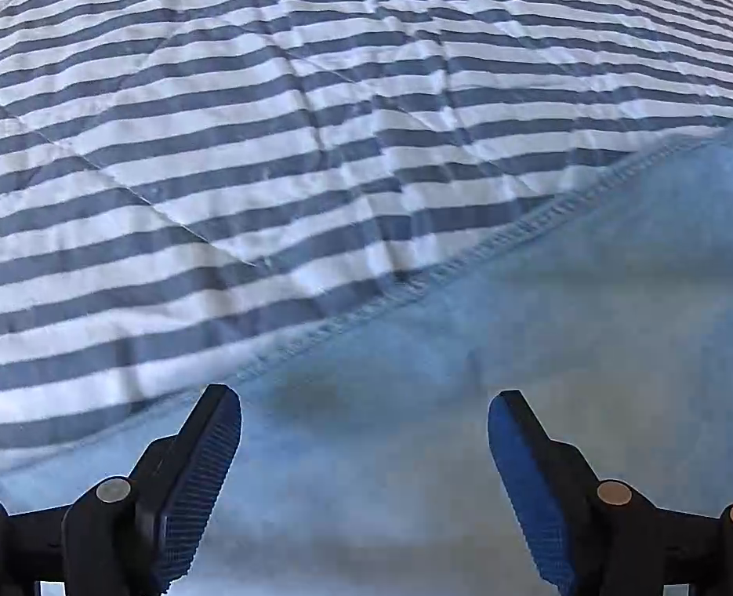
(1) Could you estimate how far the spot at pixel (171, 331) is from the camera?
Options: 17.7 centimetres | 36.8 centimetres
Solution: 17.7 centimetres
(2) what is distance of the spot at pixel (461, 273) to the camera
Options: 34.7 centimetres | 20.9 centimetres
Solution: 20.9 centimetres
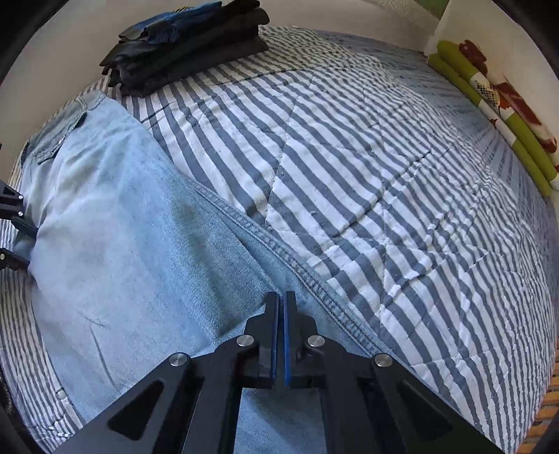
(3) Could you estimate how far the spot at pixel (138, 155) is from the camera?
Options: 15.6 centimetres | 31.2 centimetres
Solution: 15.6 centimetres
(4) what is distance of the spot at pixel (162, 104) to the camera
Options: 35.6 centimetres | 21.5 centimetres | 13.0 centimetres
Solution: 21.5 centimetres
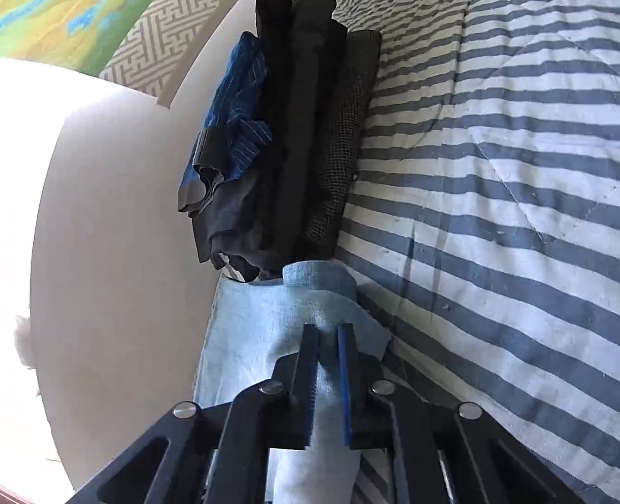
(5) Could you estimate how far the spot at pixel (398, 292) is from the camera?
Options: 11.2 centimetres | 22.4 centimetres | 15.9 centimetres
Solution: 15.9 centimetres
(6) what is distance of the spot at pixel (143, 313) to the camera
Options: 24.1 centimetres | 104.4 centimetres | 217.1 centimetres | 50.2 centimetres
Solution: 50.2 centimetres
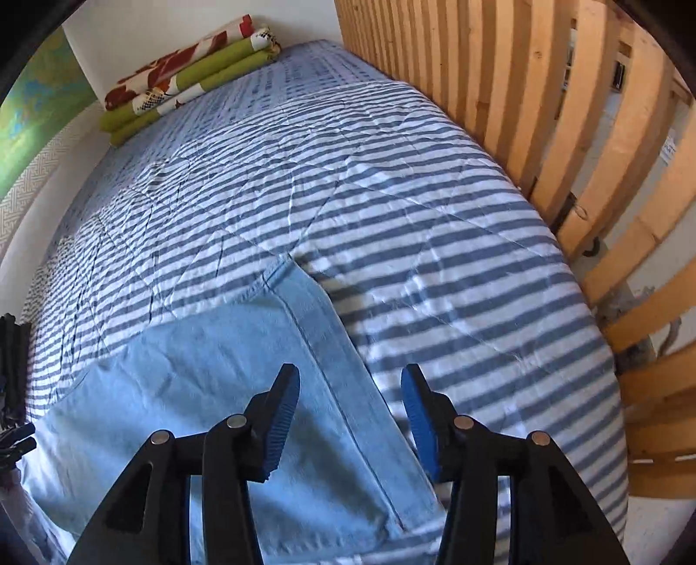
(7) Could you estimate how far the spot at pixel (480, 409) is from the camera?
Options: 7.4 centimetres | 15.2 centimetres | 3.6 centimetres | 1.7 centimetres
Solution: 15.2 centimetres
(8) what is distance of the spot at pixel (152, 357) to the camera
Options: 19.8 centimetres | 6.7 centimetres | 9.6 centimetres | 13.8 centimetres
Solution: 19.8 centimetres
